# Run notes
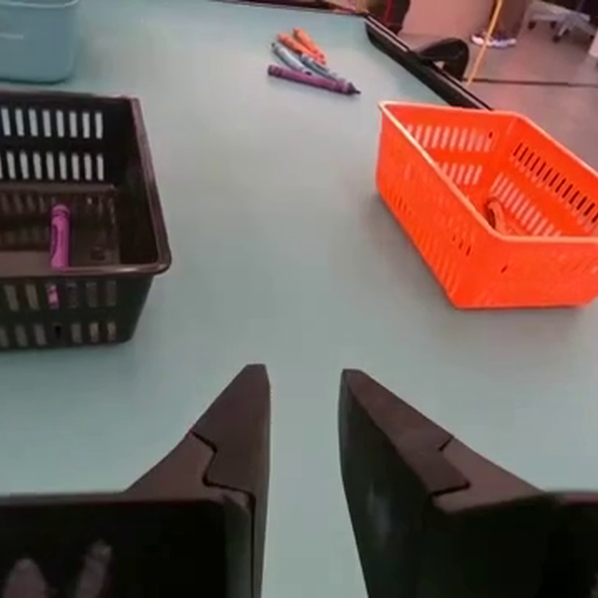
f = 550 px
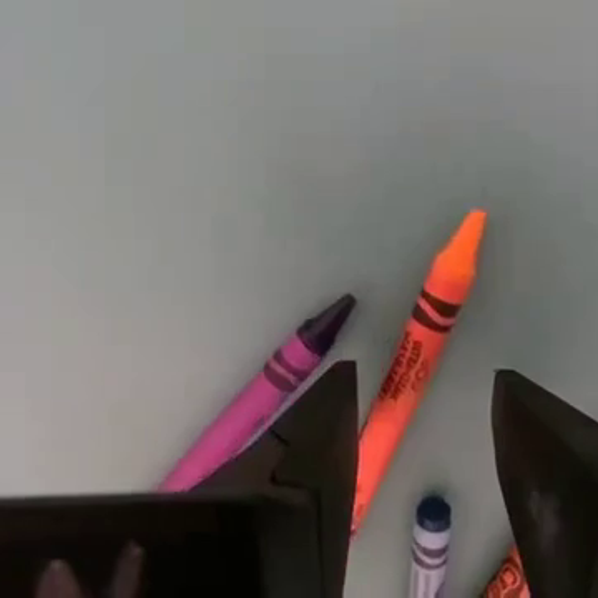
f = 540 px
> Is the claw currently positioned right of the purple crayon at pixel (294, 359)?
Yes.
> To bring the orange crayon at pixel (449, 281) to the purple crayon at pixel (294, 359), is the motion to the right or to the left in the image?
Left.
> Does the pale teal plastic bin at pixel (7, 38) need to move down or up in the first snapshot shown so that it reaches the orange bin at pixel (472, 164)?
Down.
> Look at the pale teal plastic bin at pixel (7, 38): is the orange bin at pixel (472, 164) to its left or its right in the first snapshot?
Right.
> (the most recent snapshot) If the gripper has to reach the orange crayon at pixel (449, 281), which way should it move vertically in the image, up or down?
Up.
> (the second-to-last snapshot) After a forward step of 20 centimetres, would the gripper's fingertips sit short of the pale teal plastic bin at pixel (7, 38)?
Yes.
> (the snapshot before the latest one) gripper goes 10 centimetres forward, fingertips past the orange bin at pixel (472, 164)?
No.
